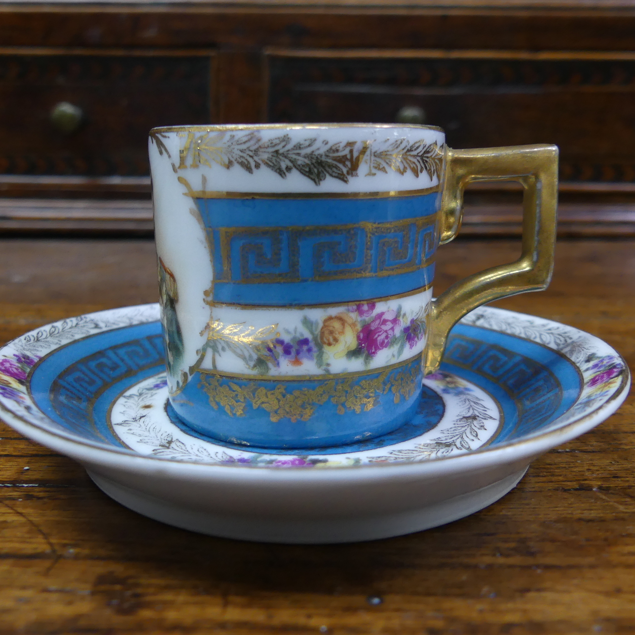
the porcelain cup width, estimated - 3.0 inches
measured depth of the cup and saucer set - 5.9 inches
